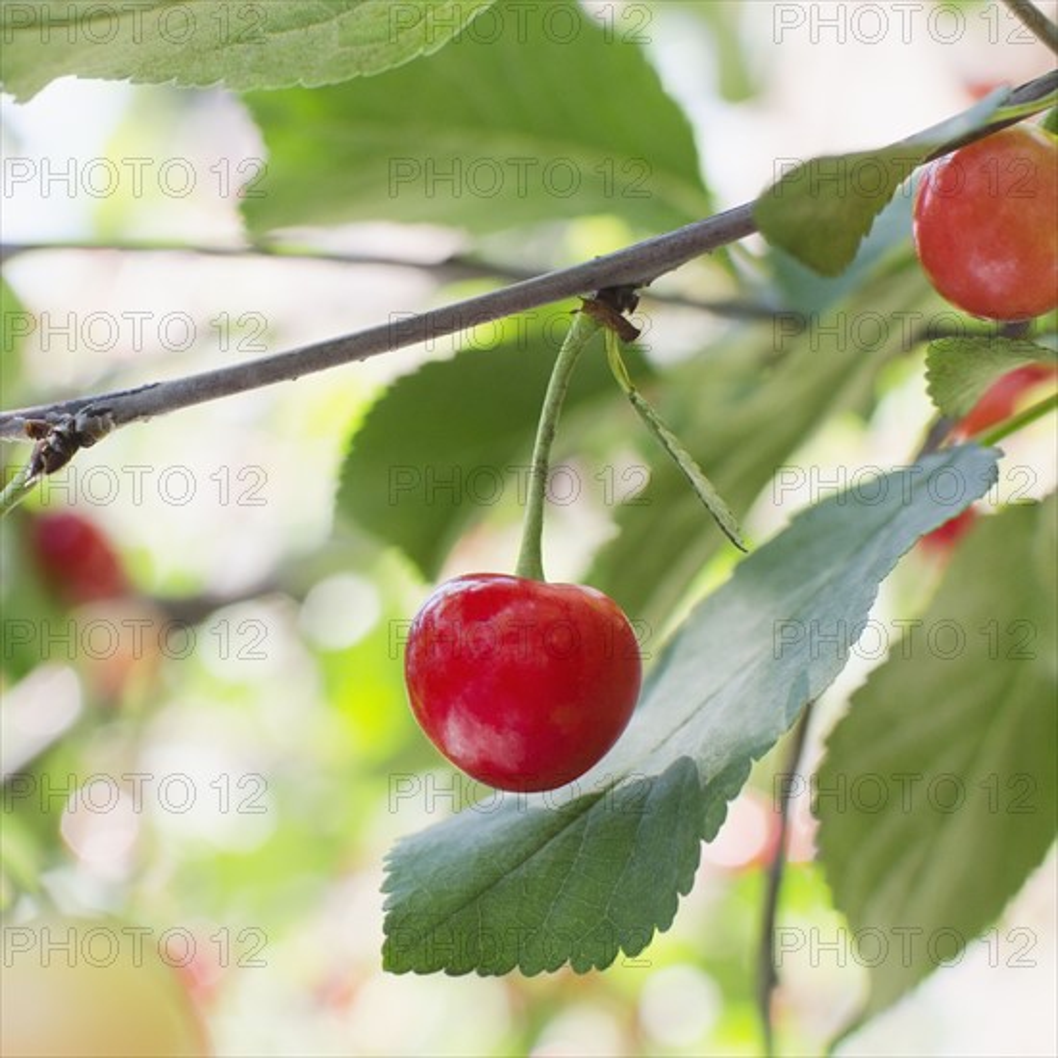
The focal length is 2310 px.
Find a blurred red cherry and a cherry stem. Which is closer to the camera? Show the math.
Blurred red cherry: pixel (75, 558), depth: about 41.0 cm
Cherry stem: pixel (545, 443), depth: about 18.1 cm
Compare the depths: 18.1 < 41.0
Closer: cherry stem
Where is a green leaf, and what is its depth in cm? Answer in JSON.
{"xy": [666, 753], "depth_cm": 19.0}
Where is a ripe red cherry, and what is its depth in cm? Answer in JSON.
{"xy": [522, 678], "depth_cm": 17.9}
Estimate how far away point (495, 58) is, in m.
0.28
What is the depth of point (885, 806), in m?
0.24
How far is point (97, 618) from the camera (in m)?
0.41
